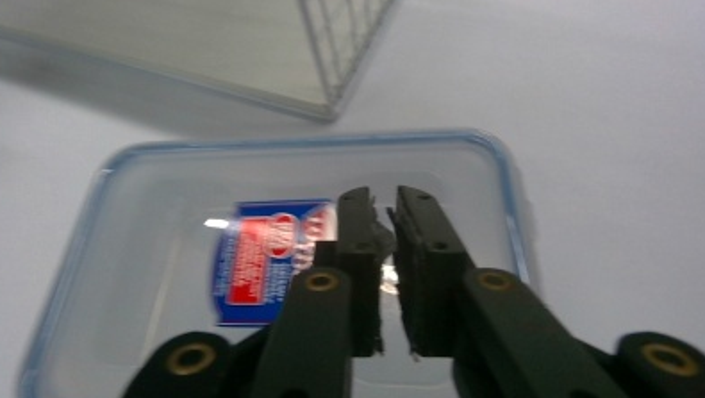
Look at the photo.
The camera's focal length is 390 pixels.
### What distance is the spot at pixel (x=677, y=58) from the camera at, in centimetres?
25 centimetres

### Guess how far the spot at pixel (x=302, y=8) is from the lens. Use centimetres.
30 centimetres

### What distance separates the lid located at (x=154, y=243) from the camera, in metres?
0.24 metres

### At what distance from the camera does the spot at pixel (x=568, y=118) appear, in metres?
0.24 metres

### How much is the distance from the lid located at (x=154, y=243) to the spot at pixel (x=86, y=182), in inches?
3 inches

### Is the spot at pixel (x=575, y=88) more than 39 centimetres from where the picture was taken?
No

